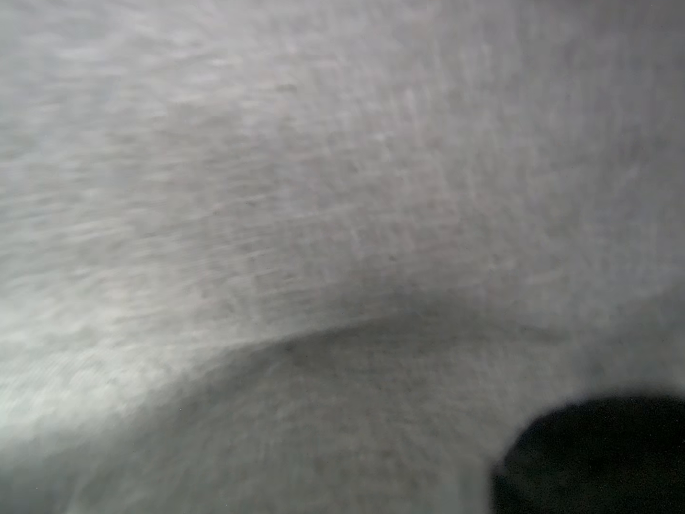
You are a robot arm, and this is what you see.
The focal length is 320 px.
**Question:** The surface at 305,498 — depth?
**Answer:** 6.5 cm

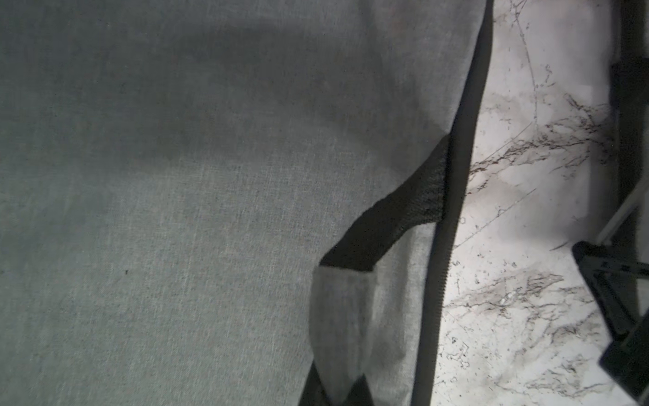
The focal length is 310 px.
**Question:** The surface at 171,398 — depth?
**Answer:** 18.1 cm

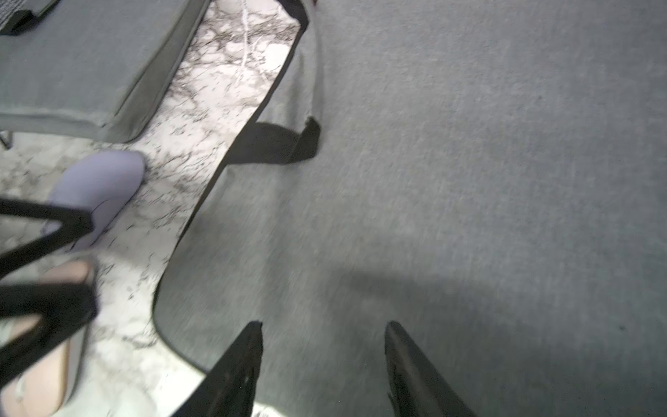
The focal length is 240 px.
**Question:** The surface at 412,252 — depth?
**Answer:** 14.2 cm

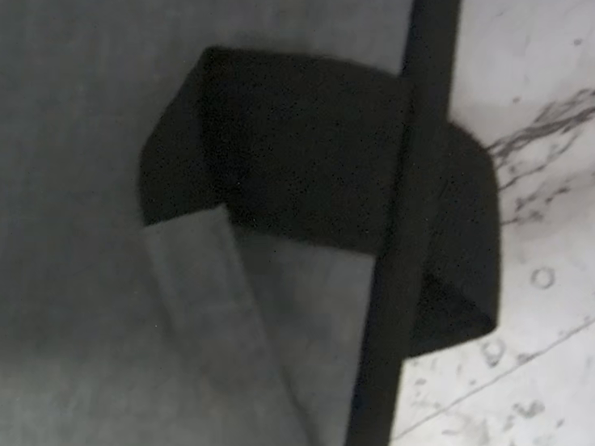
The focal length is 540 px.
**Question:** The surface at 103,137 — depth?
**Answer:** 12.1 cm

